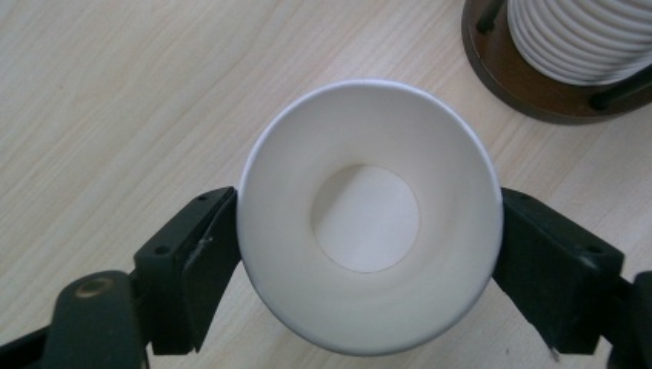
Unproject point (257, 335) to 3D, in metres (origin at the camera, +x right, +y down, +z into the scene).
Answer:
(-0.034, 0.076, 0.166)

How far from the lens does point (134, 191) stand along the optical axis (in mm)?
181

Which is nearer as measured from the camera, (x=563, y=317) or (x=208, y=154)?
(x=563, y=317)

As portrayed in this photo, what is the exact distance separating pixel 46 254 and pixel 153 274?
16.9cm

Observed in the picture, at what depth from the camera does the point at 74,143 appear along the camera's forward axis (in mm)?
187

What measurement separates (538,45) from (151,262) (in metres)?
0.173

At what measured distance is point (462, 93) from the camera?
0.568 feet

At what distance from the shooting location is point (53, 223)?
182 millimetres

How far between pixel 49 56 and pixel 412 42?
21.0 centimetres

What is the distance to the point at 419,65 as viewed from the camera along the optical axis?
177 millimetres

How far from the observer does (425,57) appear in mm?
177

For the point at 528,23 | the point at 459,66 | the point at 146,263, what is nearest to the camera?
the point at 146,263

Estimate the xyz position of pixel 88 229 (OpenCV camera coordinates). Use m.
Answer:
(-0.129, 0.025, 0.180)

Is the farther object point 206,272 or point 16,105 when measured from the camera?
point 16,105

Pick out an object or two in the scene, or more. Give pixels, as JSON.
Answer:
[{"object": "paper cup", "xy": [368, 214]}]

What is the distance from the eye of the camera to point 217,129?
181 millimetres

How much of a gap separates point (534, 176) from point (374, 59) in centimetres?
10.1

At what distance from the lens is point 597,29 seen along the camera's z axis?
0.125 meters
